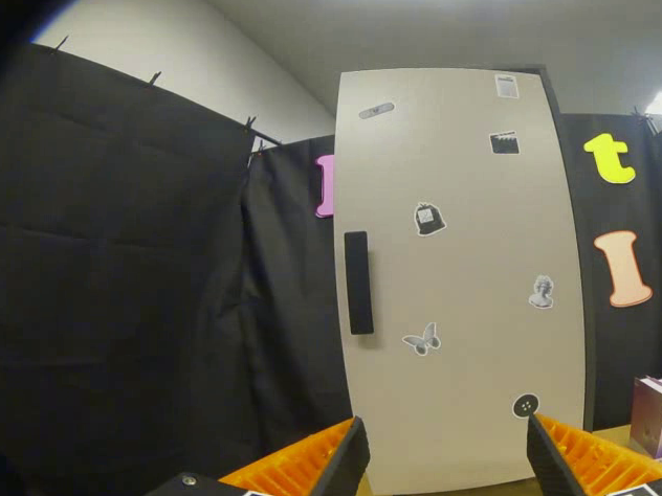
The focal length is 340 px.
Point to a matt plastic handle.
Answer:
(359, 284)

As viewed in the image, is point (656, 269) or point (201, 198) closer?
point (656, 269)

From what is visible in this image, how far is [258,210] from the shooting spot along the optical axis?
1.396 metres

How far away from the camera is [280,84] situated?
208.5cm

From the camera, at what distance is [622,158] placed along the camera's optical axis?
95.2cm

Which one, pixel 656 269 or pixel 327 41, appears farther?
pixel 327 41

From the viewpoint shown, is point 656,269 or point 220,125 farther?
point 220,125

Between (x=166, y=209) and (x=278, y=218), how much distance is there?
0.467 meters

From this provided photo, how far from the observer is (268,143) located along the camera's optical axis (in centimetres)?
181.8

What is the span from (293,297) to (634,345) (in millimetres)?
1220

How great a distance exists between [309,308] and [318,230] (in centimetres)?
33.5

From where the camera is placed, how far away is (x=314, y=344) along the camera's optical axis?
3.737 feet

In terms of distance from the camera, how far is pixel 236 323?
120.2 centimetres

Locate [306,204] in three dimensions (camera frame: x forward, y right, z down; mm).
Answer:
(1381, -106, -198)

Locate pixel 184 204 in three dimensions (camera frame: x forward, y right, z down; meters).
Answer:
(1.197, -0.560, -0.188)

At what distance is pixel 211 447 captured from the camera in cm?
92.8

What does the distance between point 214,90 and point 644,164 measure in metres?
2.019

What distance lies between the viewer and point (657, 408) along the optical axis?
341 millimetres
